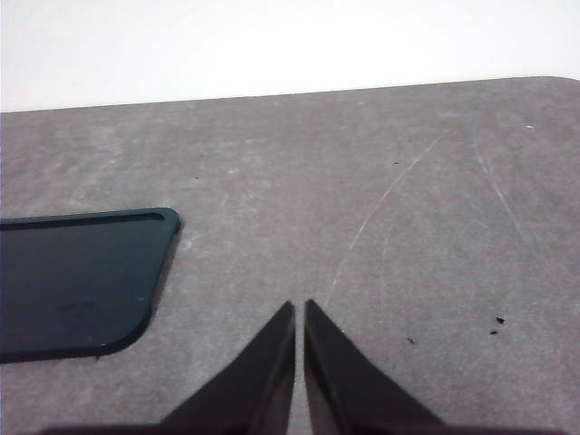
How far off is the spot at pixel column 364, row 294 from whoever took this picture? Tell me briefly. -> Approximately 0.290 metres.
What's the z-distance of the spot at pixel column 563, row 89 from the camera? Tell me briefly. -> 0.645 metres or so.
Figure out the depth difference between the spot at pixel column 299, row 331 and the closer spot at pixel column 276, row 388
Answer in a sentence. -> I'd say 0.179 metres.
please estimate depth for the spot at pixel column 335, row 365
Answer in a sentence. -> The depth is 0.083 metres.
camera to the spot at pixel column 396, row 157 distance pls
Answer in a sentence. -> It's 0.471 metres away.
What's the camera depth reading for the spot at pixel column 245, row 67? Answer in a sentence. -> The spot at pixel column 245, row 67 sits about 0.657 metres away.
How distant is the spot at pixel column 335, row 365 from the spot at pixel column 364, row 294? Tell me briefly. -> Best guess: 0.211 metres.
